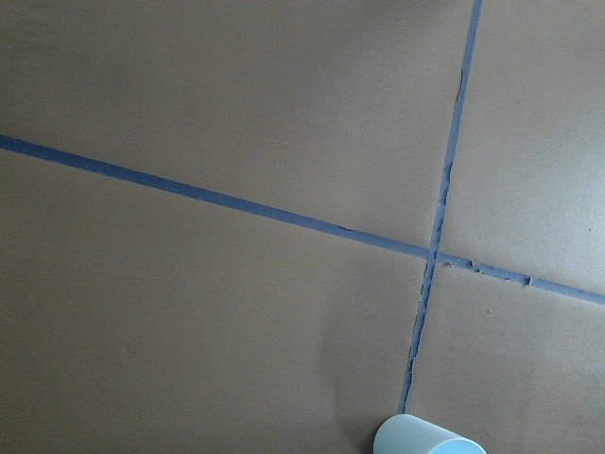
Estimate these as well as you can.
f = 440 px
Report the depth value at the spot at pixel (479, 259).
45.1 cm
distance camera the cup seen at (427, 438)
36.0 cm
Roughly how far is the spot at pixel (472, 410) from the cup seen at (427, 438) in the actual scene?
11.0 cm
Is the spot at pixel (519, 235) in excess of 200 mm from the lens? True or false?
true
